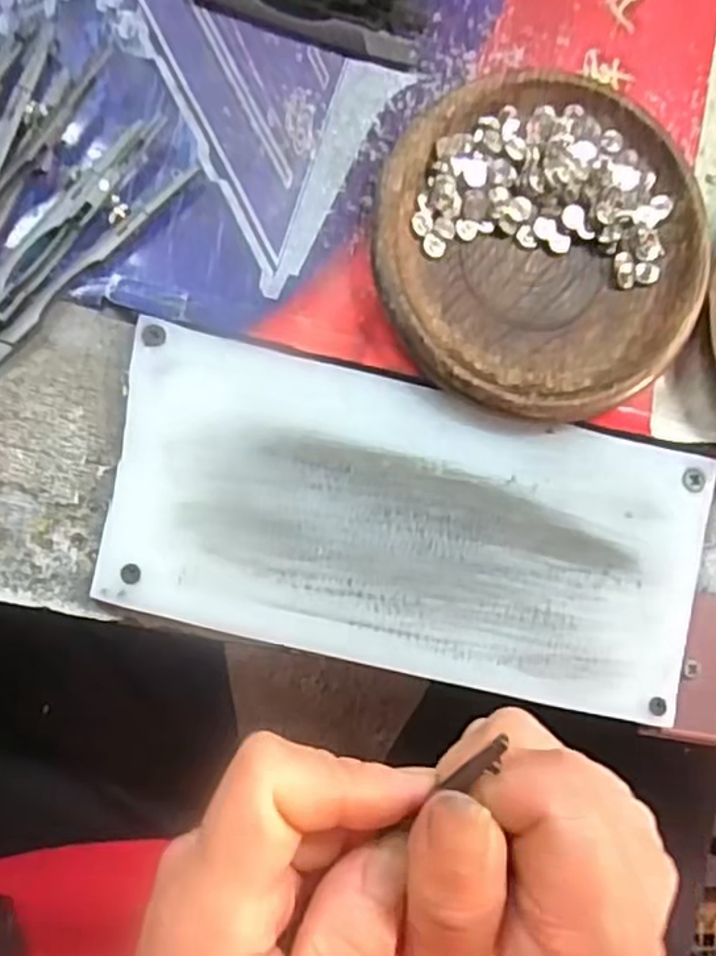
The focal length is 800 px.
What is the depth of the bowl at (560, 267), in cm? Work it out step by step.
Opposite edges: (540, 72), (540, 423)
Physical size ≈ 11.7 cm
Size in pixels = 423 - 72 = 351 px
Depth = focal length · physical size / size in pixels = 800 · 11.7 / 351 = 26.7 cm
